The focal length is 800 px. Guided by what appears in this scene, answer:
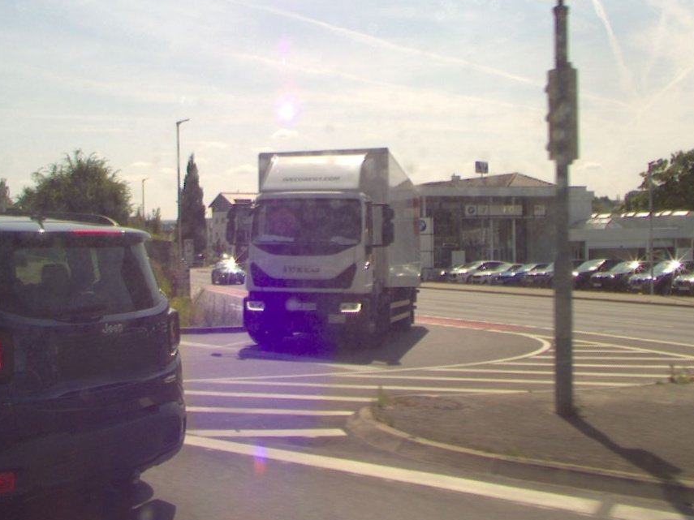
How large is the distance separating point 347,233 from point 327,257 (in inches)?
39.3

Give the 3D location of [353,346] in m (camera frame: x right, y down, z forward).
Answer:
(0.07, 1.55, 14.97)

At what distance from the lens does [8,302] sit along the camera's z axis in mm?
3281

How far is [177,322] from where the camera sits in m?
3.91

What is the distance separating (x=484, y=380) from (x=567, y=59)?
4.84m

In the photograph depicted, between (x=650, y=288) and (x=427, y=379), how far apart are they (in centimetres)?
2898

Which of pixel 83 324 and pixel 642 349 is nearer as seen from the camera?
pixel 83 324

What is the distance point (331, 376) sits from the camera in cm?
1036

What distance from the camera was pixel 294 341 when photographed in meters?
15.9

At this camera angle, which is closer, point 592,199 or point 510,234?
point 510,234

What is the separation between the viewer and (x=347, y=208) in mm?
14790

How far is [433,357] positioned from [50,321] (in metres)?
10.5

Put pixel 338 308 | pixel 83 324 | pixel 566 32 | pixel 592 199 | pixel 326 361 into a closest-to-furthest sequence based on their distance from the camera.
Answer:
1. pixel 83 324
2. pixel 566 32
3. pixel 326 361
4. pixel 338 308
5. pixel 592 199

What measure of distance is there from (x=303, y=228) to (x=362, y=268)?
2.08 m

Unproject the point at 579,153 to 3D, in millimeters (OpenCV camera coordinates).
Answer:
(2081, -933, 7467)

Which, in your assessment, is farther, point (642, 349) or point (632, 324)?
point (632, 324)

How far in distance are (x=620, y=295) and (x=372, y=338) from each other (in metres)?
24.9

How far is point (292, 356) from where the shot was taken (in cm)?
1265

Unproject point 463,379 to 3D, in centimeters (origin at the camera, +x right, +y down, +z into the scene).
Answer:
(150, 151, 1086)

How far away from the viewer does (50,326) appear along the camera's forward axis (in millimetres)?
3276

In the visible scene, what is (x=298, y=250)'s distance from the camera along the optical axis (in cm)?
1348

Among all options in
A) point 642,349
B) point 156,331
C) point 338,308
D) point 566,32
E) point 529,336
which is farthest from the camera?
point 529,336

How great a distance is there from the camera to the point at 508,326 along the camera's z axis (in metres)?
21.7
